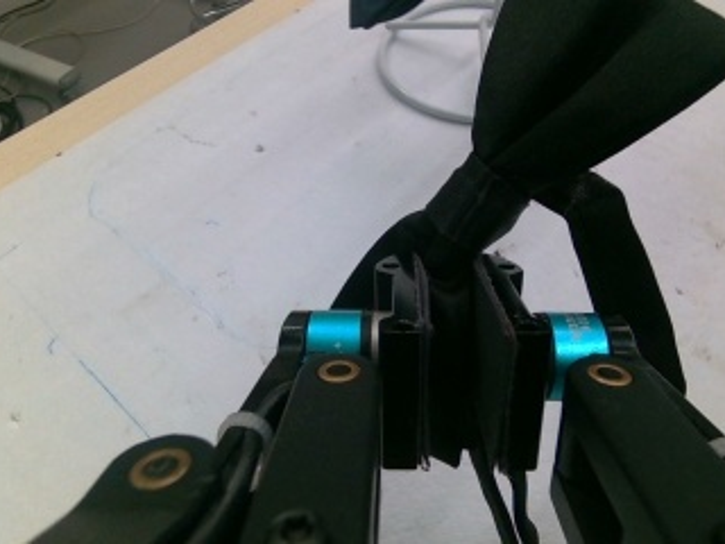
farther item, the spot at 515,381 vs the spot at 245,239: spot at 245,239
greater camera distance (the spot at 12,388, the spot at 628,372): spot at 12,388
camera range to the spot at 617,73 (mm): 70
